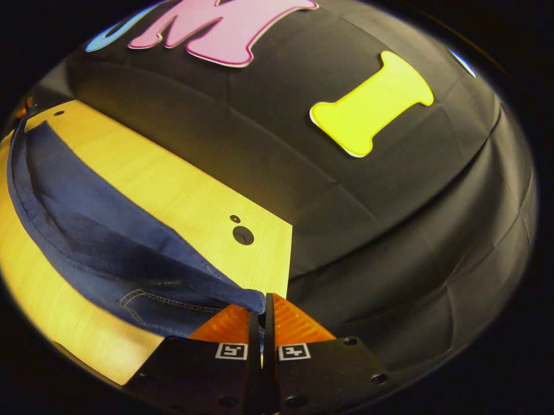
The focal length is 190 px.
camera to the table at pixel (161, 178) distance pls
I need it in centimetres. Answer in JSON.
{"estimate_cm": 36.5}
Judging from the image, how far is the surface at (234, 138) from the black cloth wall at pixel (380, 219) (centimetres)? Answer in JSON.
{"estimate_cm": 45.6}
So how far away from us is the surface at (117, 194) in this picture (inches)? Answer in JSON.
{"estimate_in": 9.5}
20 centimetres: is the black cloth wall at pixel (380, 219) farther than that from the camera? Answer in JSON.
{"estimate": true}
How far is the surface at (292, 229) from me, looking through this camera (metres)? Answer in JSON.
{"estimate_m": 0.550}
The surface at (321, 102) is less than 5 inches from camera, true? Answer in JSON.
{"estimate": false}
